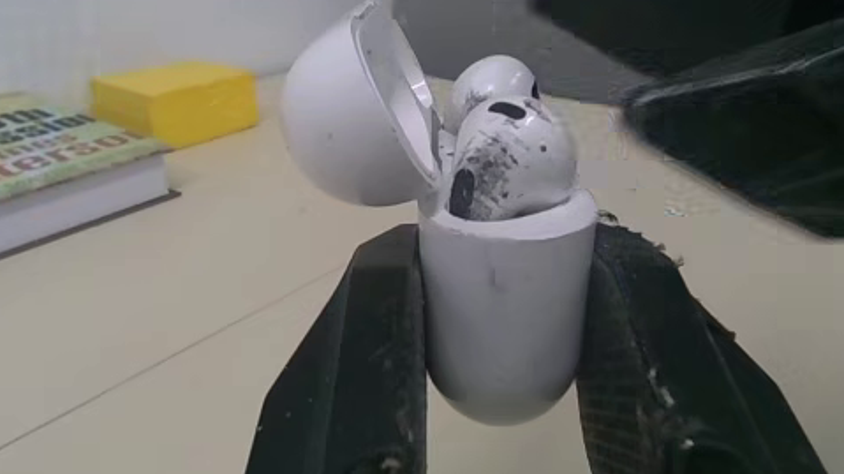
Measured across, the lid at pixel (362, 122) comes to 0.017 metres.
